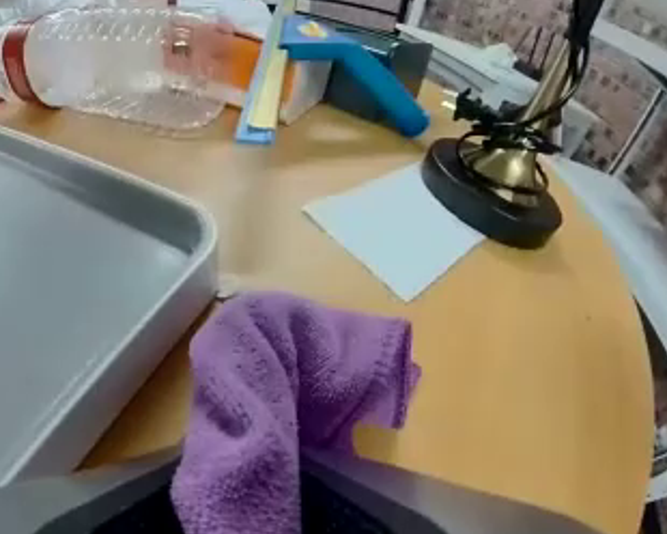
Checking: how far is the spot at pixel (526, 328) from my camera right now?
1) 7.5 in
2) 35.4 in
3) 76.8 in
4) 16.3 in
Answer: 1
what's the real distance the spot at pixel (259, 138) to the spot at pixel (196, 72)
1) 4.1 in
2) 2.4 in
Answer: 1
What's the as-the-crow-flies distance from the spot at pixel (190, 311) to the spot at pixel (493, 440)?
1) 3.7 in
2) 5.8 in
Answer: 2
